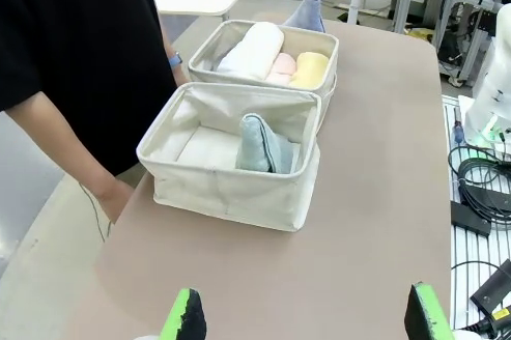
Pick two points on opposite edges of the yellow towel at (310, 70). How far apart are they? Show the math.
Actual size ≈ 6.5 cm
Edge pixels: (296, 67), (325, 74)
Size in pixels = √((325 - 296)² + (74 - 67)²) = 30 px
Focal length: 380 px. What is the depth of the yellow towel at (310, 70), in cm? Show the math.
Depth = focal length × actual size / size in pixels = 380 × 6.5 / 30 = 82.3 cm
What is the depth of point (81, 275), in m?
1.456
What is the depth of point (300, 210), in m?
0.634
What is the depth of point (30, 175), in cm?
179.7
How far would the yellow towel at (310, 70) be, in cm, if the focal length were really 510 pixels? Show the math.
Depth = focal length × actual size / size in pixels = 510 × 6.5 / 30 = 110.5 cm
